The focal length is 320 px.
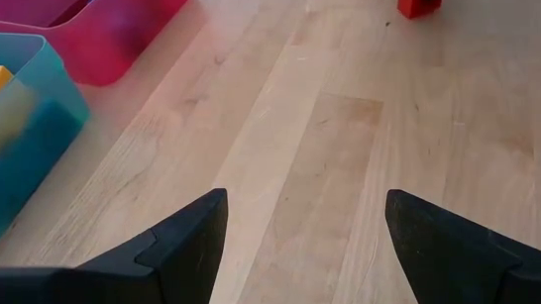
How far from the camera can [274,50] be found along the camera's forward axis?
28.4 centimetres

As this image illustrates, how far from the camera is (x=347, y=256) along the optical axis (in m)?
0.175

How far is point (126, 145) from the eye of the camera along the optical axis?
0.818 ft

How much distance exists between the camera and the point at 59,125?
0.815 ft

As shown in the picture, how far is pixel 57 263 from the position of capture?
202 millimetres

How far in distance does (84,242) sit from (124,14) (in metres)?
0.191

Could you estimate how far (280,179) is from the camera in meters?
0.209

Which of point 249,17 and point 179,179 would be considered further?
point 249,17

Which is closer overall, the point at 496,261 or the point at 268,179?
the point at 496,261

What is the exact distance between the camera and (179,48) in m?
0.310

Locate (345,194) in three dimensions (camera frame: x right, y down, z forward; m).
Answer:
(0.046, 0.026, 0.195)

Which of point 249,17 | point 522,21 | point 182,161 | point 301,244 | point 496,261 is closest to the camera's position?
point 496,261

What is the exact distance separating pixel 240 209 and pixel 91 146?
14.0cm

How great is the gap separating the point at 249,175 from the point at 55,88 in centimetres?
16.0

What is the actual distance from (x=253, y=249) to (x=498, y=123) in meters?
0.177

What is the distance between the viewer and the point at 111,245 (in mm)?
203

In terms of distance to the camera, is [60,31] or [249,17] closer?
[60,31]

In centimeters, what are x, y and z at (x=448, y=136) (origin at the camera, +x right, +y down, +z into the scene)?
(11.6, -1.0, 20.6)

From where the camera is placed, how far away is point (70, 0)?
34.8 cm

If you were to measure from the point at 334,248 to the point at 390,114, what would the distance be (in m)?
0.104

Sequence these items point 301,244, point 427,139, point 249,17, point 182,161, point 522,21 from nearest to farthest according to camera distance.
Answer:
point 301,244 → point 427,139 → point 182,161 → point 522,21 → point 249,17

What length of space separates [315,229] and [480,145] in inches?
4.64

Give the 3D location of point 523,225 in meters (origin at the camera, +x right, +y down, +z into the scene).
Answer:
(0.136, 0.040, 0.168)
